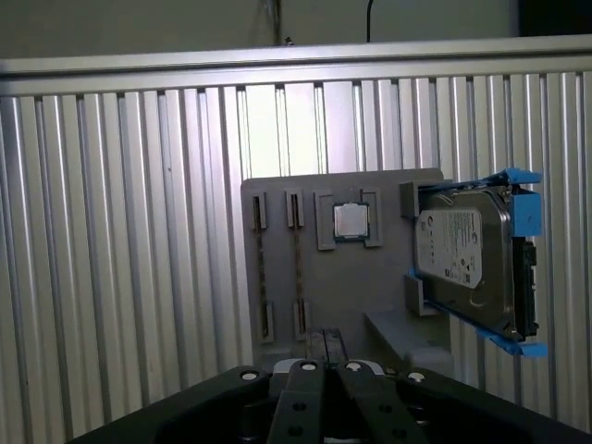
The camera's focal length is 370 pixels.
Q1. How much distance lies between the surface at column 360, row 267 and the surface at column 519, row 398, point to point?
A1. Roughly 0.232 m.

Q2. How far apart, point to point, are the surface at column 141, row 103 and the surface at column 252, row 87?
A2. It comes to 0.111 m.

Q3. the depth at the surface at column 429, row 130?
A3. That's 0.376 m.

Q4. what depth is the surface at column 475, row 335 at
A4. 0.390 m or so.

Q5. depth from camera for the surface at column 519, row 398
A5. About 0.395 m from the camera.

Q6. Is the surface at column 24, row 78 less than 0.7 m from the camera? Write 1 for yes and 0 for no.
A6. 1

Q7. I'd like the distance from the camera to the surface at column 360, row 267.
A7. Maybe 0.372 m.

